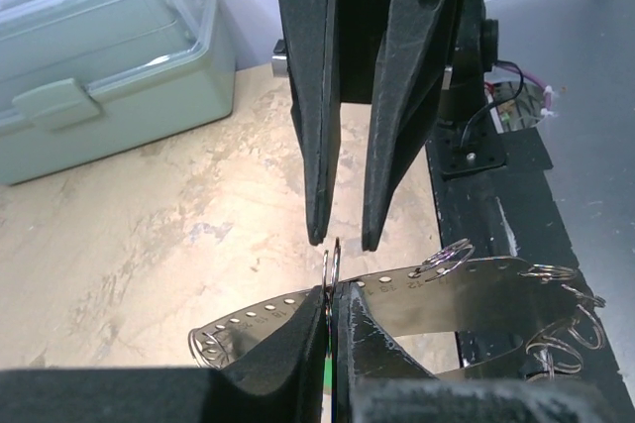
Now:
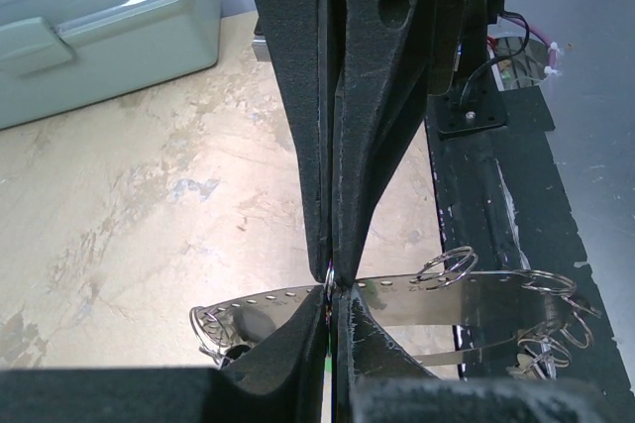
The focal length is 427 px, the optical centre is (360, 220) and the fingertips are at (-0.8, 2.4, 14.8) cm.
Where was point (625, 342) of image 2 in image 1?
[631, 375]
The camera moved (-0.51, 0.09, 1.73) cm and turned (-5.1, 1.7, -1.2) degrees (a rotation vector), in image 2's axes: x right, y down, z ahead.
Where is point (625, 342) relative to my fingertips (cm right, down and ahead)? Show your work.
Same point in image 1: (631, 375)
Lens distortion: small
With the camera's turn undone = (631, 375) rotated by (5.1, -1.7, 1.2) degrees = (604, 336)
Disparity in x = 604 - 625 = -21 px
Pixels from centre = 604 - 360 = 244 px
Depth = (focal length · move right - pixels from centre · move ahead) / disparity = (427 · (-0.51) - 244 · 1.73) / (-21) = (-217.77 - 422.12) / (-21) = -639.89 / (-21) = 30.5 cm
Right of the camera ≈ 19.2 cm
Down from the camera ≈ 8.8 cm
Offset = (right, down, depth) - fingertips = (19.2, 8.8, 30.5) - (-0.8, 2.4, 14.8) = (20.0, 6.4, 15.7) cm
Would closing now pinch that exact spot? no
